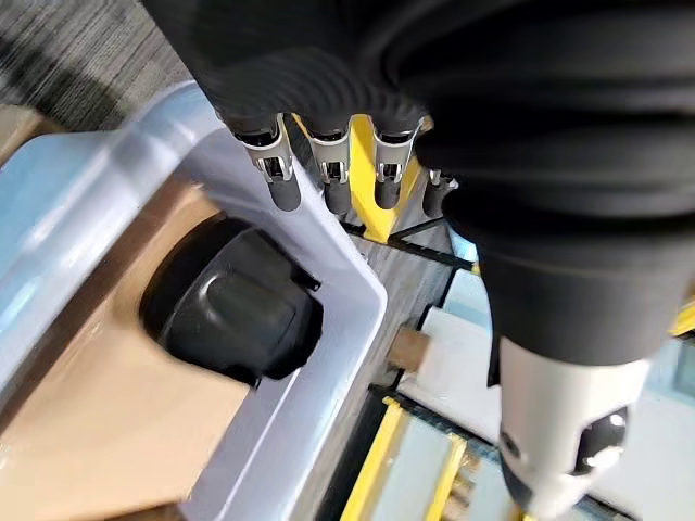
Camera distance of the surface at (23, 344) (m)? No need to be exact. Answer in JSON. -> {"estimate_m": 0.16}
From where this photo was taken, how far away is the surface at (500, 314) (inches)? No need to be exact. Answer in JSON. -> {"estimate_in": 3}
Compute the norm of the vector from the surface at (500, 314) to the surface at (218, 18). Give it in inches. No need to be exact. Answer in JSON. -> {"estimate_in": 3}
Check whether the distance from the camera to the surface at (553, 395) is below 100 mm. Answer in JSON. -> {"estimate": true}
